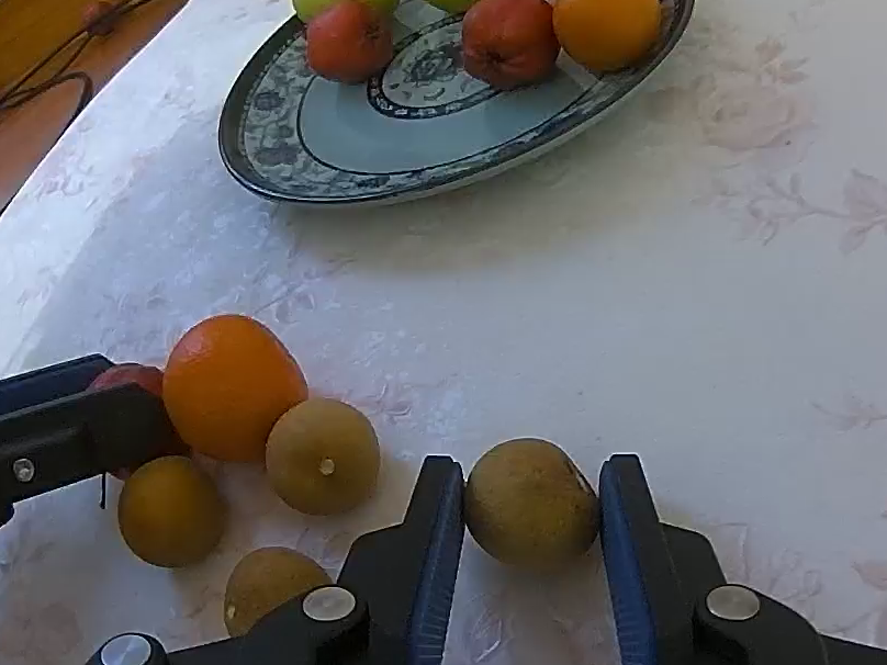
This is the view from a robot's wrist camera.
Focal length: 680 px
Horizontally in the image, the small brown fruit @ column 530, row 504 is, relative to the blue patterned plate @ column 299, row 137, to the right.
Pushing the blue patterned plate @ column 299, row 137 to the round orange fruit @ column 232, row 380 moves it, in depth from the camera, closer
toward the red fruit @ column 506, row 33, the camera-relative depth direction for the small brown fruit @ column 530, row 504: farther
Horizontal move in the image needed to bring the small brown fruit @ column 530, row 504 to the round orange fruit @ column 232, row 380: left.
If the robot picked up the red fruit @ column 506, row 33, it would carry it to the round orange fruit @ column 232, row 380 by moving it to the left in the frame.
Vertical direction in the photo, the round orange fruit @ column 232, row 380 to the red fruit @ column 506, row 33: up.
